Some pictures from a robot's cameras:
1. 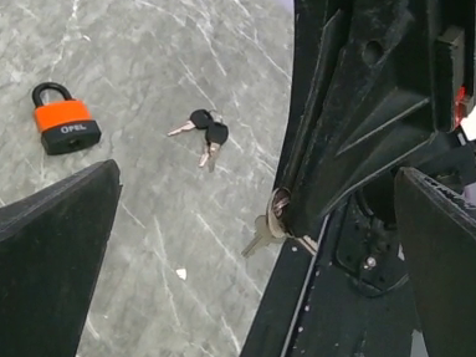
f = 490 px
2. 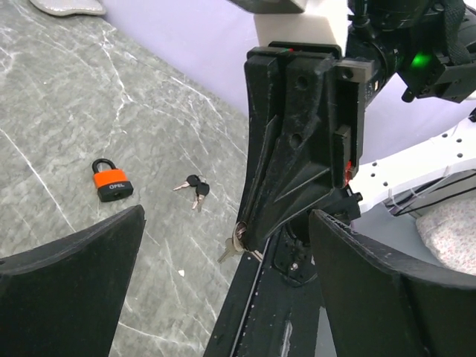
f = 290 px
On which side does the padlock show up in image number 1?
Left
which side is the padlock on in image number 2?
Left
